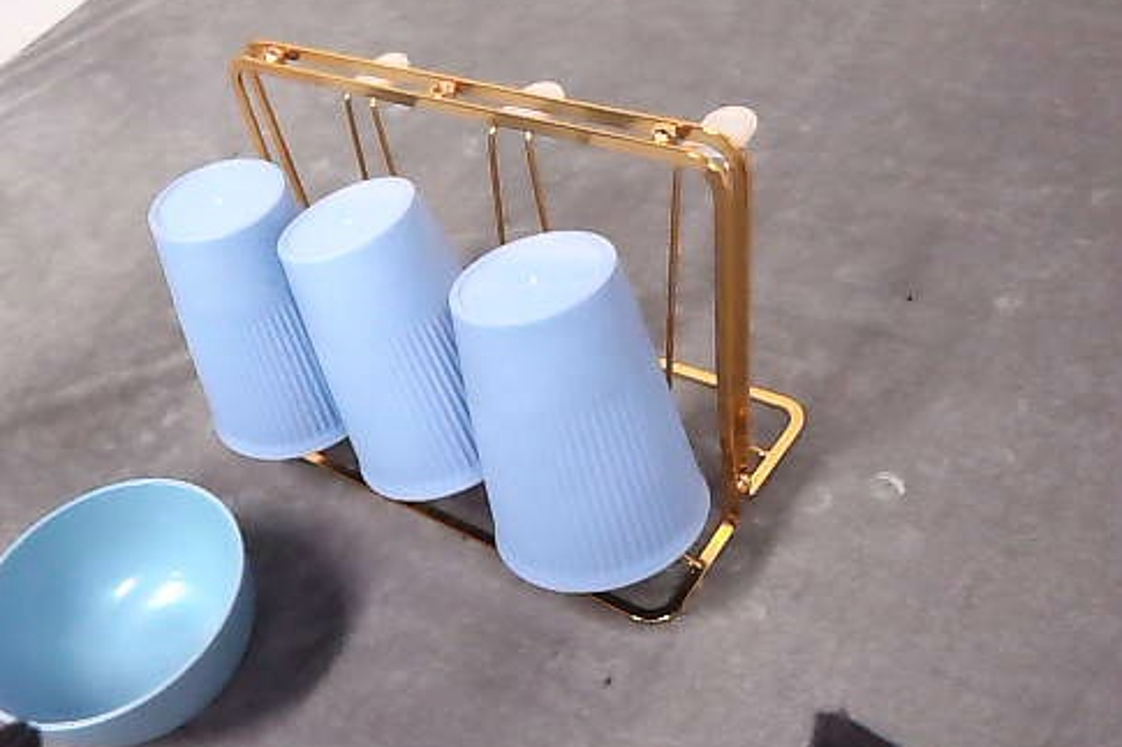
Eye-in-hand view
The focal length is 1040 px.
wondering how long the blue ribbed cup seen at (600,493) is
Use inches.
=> 4.9 inches.
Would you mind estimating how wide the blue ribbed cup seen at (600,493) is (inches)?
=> 2.6 inches.
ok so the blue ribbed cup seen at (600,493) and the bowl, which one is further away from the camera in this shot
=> The bowl.
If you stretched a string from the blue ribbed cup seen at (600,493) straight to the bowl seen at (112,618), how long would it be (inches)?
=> 9.3 inches.
